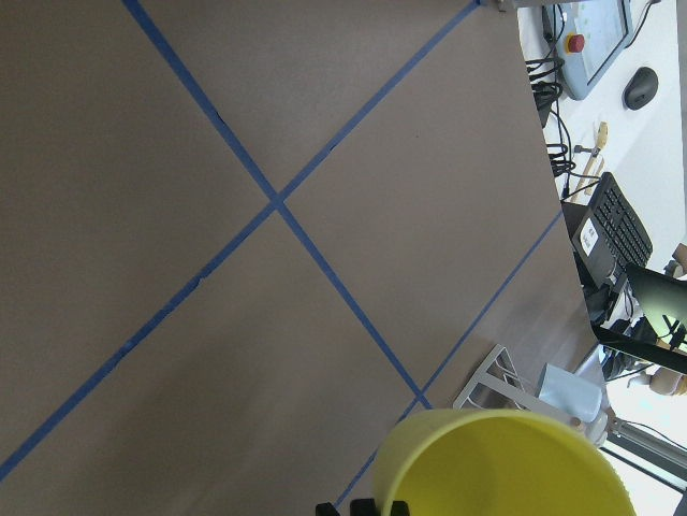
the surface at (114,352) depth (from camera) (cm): 42.3
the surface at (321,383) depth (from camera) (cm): 59.2
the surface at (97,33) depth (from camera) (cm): 35.3
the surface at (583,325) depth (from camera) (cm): 103.4
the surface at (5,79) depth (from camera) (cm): 32.7
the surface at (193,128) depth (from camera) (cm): 41.5
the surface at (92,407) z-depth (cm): 42.4
